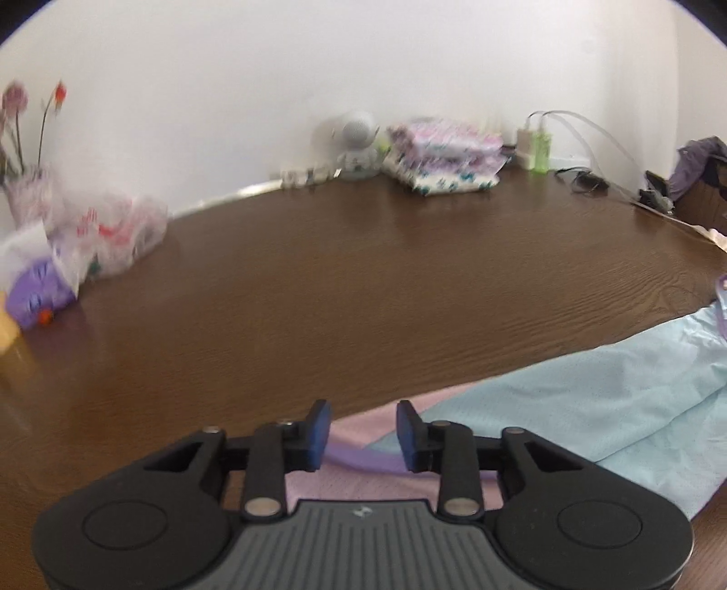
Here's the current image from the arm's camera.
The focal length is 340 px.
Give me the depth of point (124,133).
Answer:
0.457 m
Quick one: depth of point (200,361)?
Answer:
0.252 m
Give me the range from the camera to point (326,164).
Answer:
0.607 m
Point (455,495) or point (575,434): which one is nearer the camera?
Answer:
Point (455,495)
